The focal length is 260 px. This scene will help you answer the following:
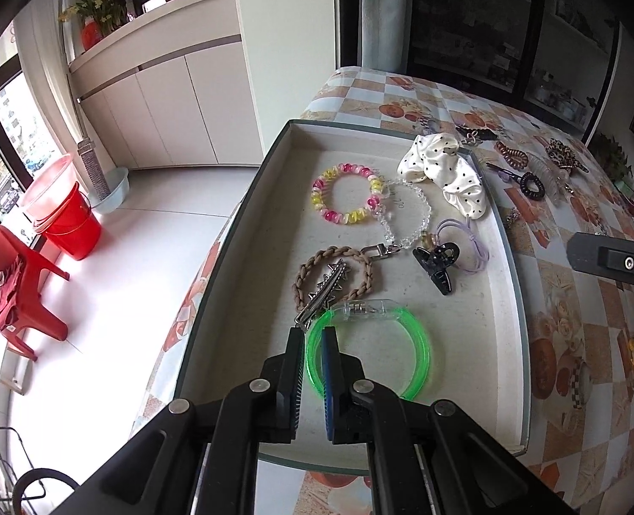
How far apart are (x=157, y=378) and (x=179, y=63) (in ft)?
3.385

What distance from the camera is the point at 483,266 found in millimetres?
191

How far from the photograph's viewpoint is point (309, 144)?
0.274 m

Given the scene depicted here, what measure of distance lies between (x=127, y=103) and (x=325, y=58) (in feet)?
3.147

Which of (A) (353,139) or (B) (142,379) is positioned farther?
(B) (142,379)

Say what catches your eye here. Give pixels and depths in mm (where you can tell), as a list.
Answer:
- green bangle (413, 352)
- lilac hair tie (468, 241)
- tray (244, 250): 190 mm
- polka-dot scrunchie (447, 173): 197 mm
- braided brown bracelet (298, 287)
- clear crystal bracelet (413, 216)

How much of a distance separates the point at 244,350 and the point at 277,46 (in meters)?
0.724

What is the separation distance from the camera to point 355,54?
20.76 inches

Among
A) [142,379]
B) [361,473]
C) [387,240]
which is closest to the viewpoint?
[361,473]

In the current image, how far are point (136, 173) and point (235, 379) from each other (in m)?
1.648

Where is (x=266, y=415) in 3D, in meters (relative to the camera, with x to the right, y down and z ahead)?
(-0.016, 0.048, 0.069)

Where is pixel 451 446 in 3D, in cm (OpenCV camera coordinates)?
(3.6, 4.9, 4.8)

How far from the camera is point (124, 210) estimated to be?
3.608ft

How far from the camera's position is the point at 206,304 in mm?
143

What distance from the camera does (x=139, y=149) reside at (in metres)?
1.063

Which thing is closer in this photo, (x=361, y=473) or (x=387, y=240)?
(x=361, y=473)

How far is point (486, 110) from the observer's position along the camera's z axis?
1.326 feet

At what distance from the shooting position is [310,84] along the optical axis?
60.9cm
